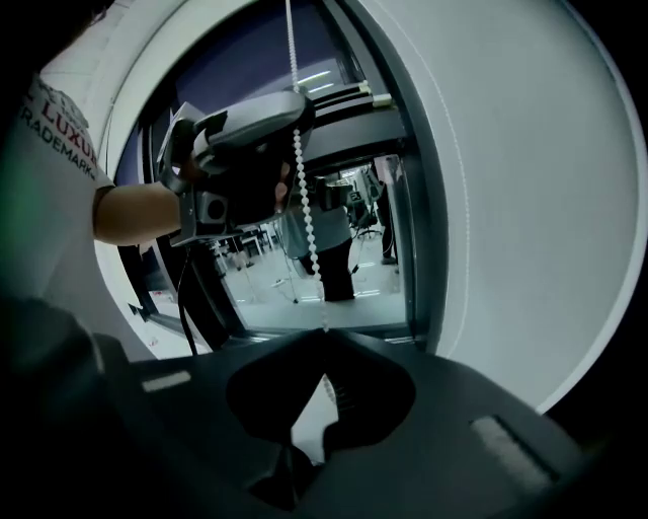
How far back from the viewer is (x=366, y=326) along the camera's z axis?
0.556 metres

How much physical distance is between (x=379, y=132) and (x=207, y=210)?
298mm

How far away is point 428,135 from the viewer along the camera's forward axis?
0.175 m

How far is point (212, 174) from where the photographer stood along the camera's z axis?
122 mm

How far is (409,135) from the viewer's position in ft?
0.673

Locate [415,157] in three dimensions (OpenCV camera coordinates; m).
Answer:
(0.152, -0.171, 0.216)

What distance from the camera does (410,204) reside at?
30.8cm

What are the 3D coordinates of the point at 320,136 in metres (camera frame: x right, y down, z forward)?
(-0.013, -0.229, 0.247)

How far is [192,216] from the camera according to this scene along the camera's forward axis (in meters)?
0.119

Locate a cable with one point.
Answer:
(183, 317)

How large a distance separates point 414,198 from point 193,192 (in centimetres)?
35.4

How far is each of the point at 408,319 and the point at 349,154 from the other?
20.72 inches

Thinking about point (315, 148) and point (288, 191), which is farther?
point (315, 148)

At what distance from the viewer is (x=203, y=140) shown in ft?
0.292

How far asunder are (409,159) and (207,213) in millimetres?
331

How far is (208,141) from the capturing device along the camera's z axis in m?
0.088

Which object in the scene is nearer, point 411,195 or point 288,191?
point 288,191
